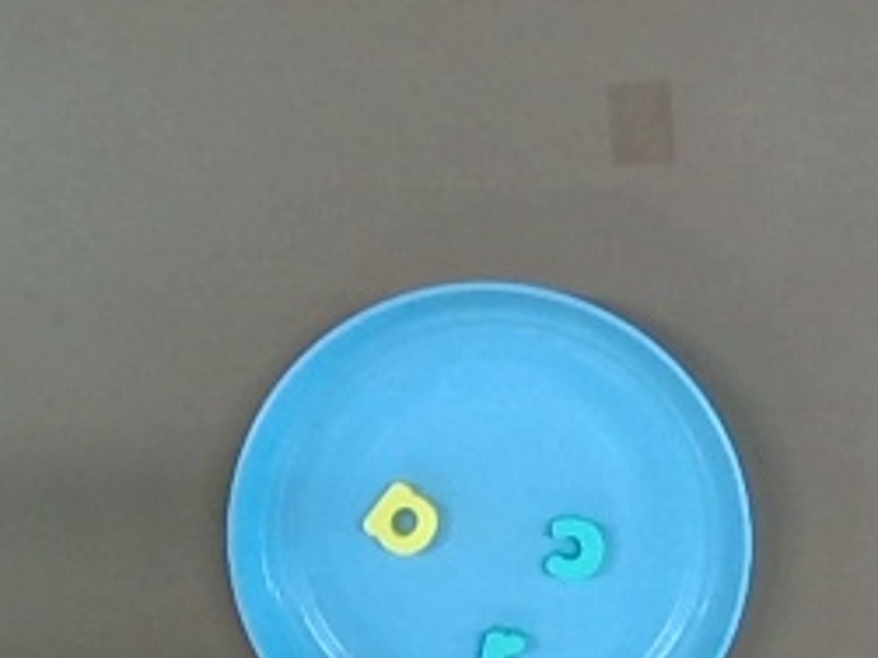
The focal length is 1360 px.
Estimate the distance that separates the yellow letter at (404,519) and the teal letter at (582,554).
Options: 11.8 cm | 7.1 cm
7.1 cm
